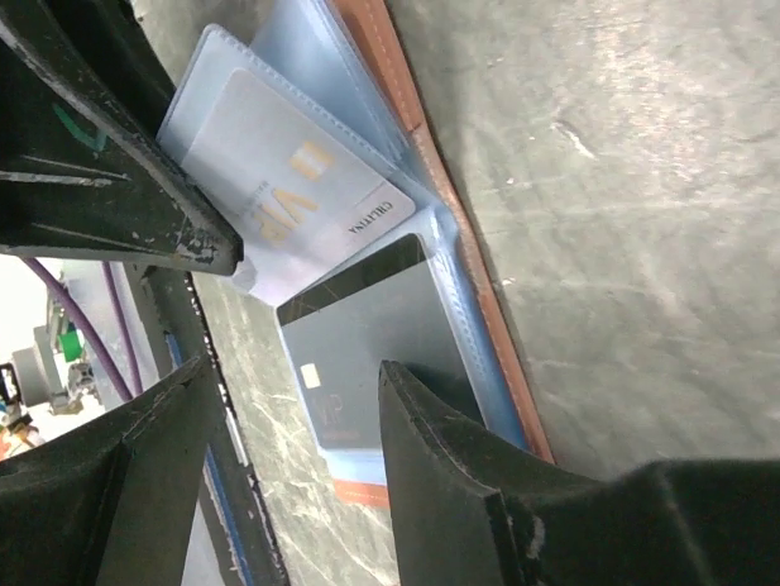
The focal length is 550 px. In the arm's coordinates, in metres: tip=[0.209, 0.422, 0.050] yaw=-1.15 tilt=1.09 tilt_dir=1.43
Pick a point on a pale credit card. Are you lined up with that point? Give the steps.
Pale credit card: pixel (310, 205)
Going straight down, the gripper lands at: (367, 348)
Gap right in the image ≈ -0.009 m
Gap up in the image ≈ 0.042 m
Image right, in the arm's axes = (cos(yaw), sin(yaw)) = (cos(-1.15), sin(-1.15)) = (0.408, -0.913)
Image up, in the arm's axes = (-sin(yaw), cos(yaw)) = (0.913, 0.408)
Move = gap right × image right + gap up × image up = -0.009 × (0.408, -0.913) + 0.042 × (0.913, 0.408) = (0.035, 0.025) m
New position = tip + move = (0.209, 0.422) + (0.035, 0.025) = (0.244, 0.447) m
Length of the move = √(0.035² + 0.025²) = 0.043 m
Lined up (within 0.02 m)? 0.043 ≥ 0.02, so no
